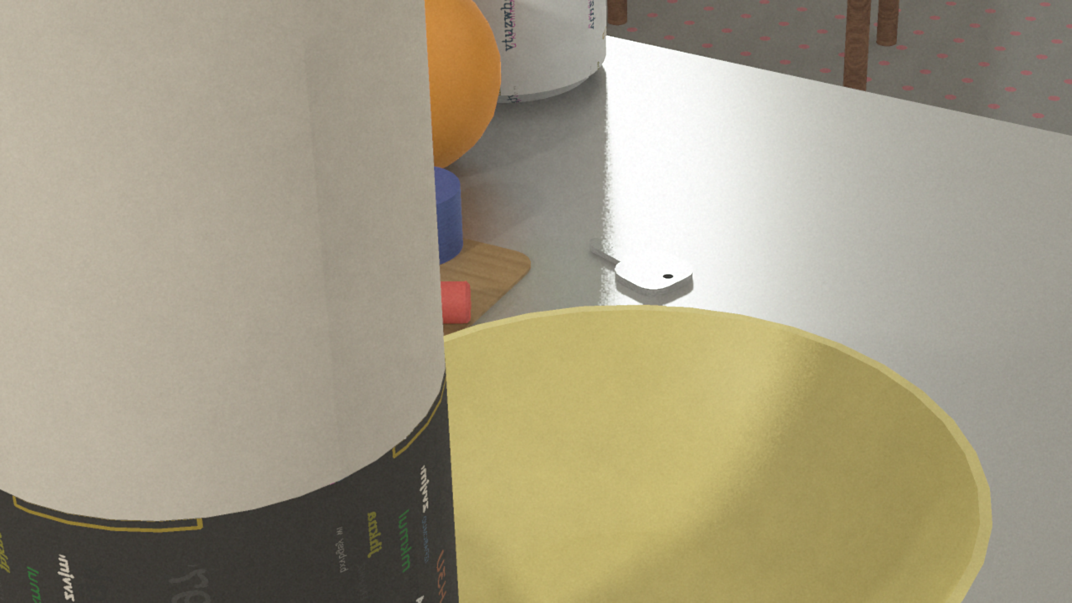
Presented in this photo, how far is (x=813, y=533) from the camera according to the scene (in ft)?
1.859

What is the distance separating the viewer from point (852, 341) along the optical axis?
671mm

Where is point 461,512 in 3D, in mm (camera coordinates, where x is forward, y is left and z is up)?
(577, 20, -58)

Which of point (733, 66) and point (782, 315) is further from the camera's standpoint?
point (733, 66)

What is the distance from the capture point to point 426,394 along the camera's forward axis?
358 millimetres

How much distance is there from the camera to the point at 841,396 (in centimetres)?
57.7

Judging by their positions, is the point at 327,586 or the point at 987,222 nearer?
the point at 327,586

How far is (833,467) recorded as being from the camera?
573mm

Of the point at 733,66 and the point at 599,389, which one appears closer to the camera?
the point at 599,389

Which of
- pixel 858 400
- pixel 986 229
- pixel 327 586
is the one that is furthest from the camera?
pixel 986 229

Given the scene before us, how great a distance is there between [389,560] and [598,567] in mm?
213

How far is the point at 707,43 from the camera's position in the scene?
2.913 m

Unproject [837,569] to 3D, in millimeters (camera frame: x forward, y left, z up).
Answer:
(554, -79, -71)

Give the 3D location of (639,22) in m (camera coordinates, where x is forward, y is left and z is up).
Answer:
(2.983, -0.147, 0.396)

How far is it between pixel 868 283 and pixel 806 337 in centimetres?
12.4

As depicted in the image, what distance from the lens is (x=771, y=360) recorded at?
59.0 cm

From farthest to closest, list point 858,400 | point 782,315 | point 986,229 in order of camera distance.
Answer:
point 986,229
point 782,315
point 858,400

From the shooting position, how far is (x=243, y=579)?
13.49 inches

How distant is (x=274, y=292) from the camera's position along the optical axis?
0.320 m

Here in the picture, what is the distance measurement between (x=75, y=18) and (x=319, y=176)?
0.043 meters

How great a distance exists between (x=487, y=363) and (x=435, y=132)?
17.0cm

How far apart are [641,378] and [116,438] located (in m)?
0.290

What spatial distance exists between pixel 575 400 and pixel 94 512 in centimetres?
27.6
